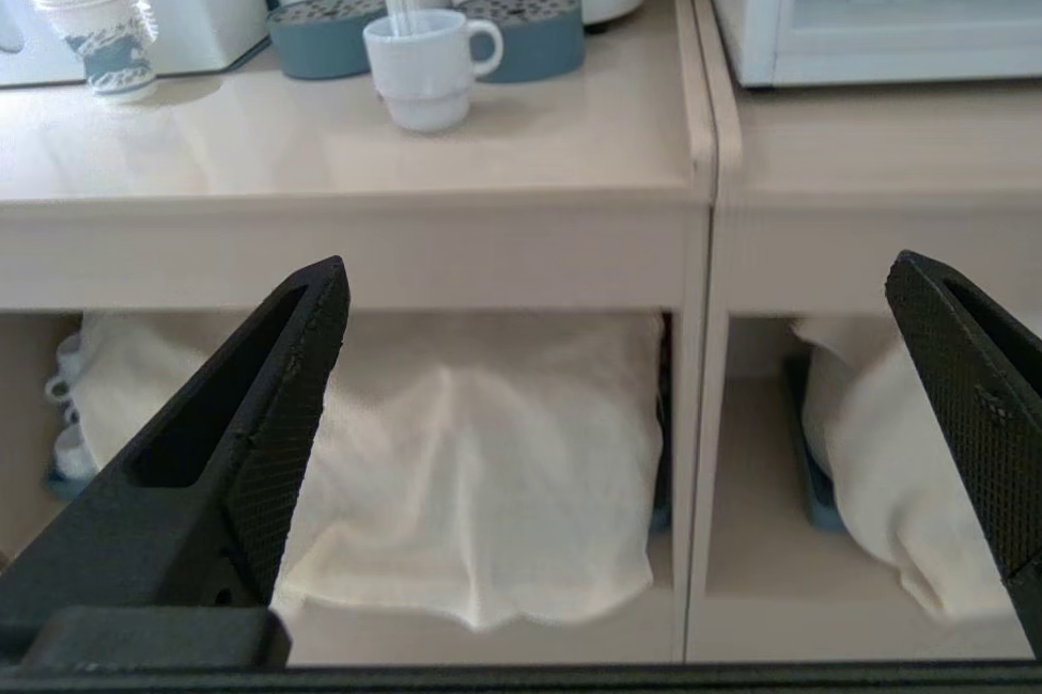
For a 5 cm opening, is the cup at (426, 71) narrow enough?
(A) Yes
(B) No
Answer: (B)
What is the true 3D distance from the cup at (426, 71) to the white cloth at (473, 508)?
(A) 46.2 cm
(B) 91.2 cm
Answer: (A)
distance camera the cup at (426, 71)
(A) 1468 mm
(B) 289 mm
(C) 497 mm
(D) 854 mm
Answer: (C)
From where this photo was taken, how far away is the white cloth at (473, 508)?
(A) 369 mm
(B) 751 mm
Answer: (B)
